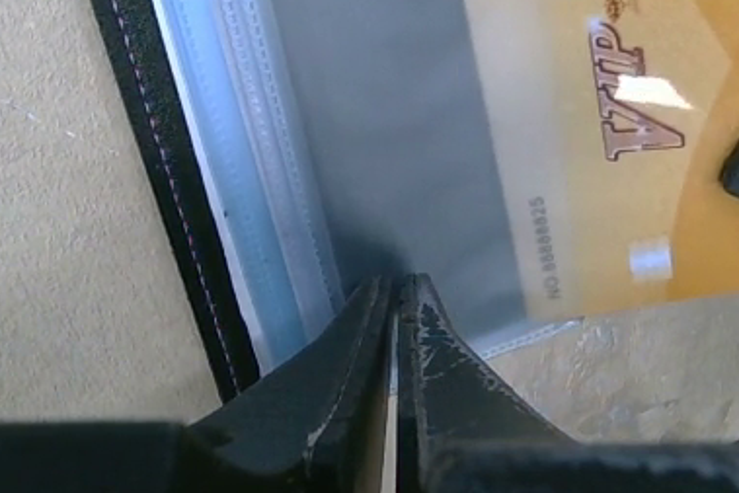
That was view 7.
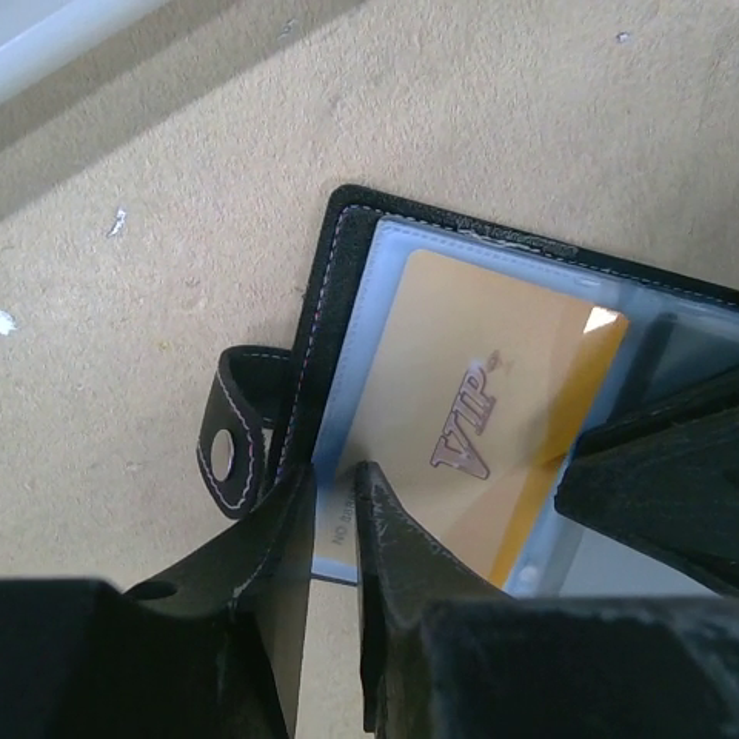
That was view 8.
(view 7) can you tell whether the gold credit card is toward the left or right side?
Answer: Right.
